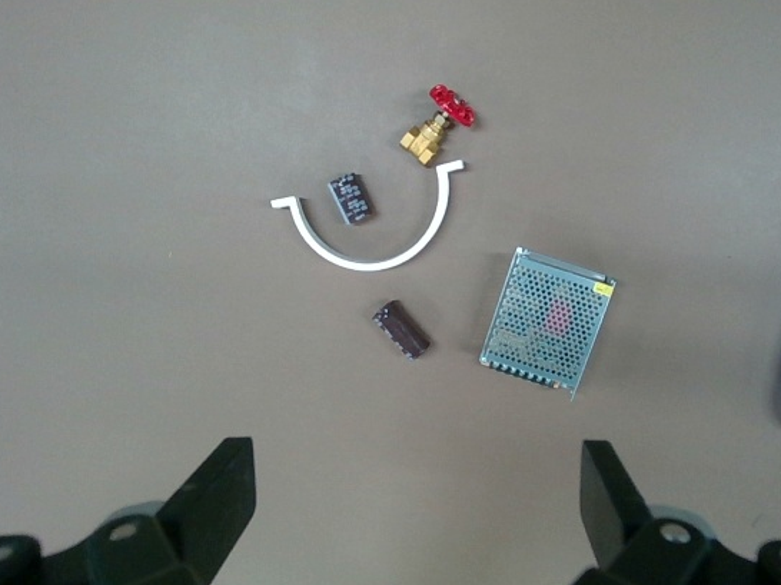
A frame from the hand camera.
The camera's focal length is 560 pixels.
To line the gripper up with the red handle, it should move 0.1 inches to the right and 7.2 inches up.
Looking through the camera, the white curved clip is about 21.6 inches away.
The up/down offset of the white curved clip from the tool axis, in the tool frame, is 4.6 inches up.
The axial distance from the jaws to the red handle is 14.8 inches.
